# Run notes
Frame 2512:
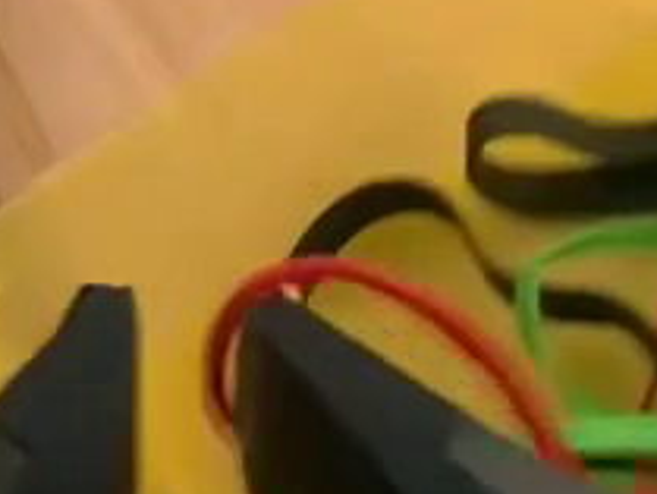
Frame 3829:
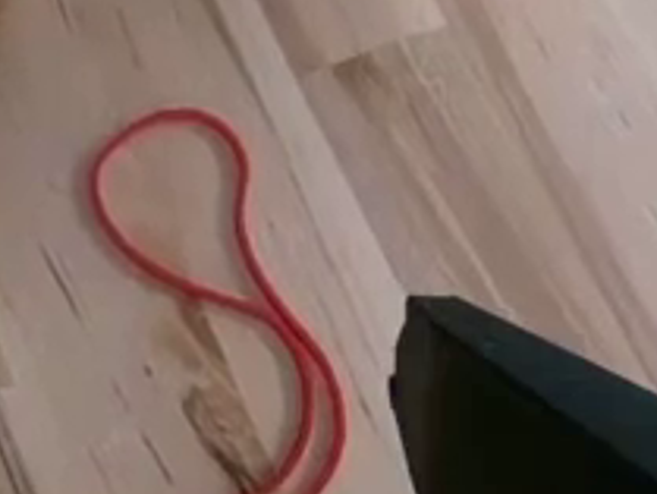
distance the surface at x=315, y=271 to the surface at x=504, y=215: 47 millimetres
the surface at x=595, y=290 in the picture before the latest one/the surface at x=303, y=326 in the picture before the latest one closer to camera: The surface at x=303, y=326 in the picture before the latest one
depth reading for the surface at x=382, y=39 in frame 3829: 253 millimetres
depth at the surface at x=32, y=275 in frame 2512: 263 millimetres
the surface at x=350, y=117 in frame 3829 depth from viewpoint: 244 millimetres
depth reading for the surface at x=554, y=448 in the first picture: 208 millimetres
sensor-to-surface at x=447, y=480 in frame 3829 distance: 99 millimetres
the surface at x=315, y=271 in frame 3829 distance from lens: 230 millimetres
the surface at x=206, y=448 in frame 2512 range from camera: 271 millimetres
